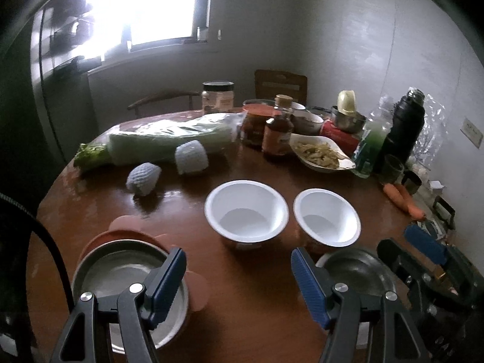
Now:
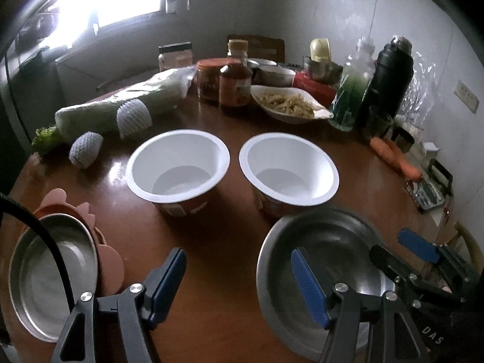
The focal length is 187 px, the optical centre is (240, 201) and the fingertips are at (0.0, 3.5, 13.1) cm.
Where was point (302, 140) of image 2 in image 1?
[335, 195]
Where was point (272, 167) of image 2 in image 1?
[311, 214]
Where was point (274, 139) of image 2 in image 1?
[316, 193]
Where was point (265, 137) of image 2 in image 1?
[310, 192]
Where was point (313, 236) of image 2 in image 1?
[340, 267]
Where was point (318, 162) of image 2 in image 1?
[346, 212]
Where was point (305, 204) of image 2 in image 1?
[336, 245]
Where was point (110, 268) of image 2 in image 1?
[196, 292]
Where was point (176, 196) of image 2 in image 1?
[250, 238]
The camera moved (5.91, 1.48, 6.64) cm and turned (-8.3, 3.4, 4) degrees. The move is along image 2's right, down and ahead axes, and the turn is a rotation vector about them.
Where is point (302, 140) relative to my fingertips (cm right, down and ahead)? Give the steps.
Same point in image 1: (335, 195)
Lens distortion: too large to triangulate
Depth by eye ~ 21.5 cm
Right of the camera ~ 7.6 cm
Down from the camera ~ -7.6 cm
From the fingertips = (right, down, depth) - fingertips = (7.6, -7.6, 21.5) - (0.0, 3.5, 13.1) = (7.6, -11.1, 8.4) cm
Would the fingertips close on that exact spot? no
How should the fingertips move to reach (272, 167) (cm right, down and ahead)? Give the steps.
Same point in image 1: (311, 214)
Lens distortion: too large to triangulate
Depth by eye ~ 24.2 cm
Right of the camera = (x - centre x) * depth / focal length = (272 - 240) * 24.2 / 187 = 4.1 cm
Down from the camera = (y - centre y) * depth / focal length = (167 - 201) * 24.2 / 187 = -4.4 cm
From the fingertips = (right, down, depth) - fingertips = (4.1, -4.4, 24.2) - (0.0, 3.5, 13.1) = (4.1, -7.9, 11.1) cm
Would the fingertips close on that exact spot? no
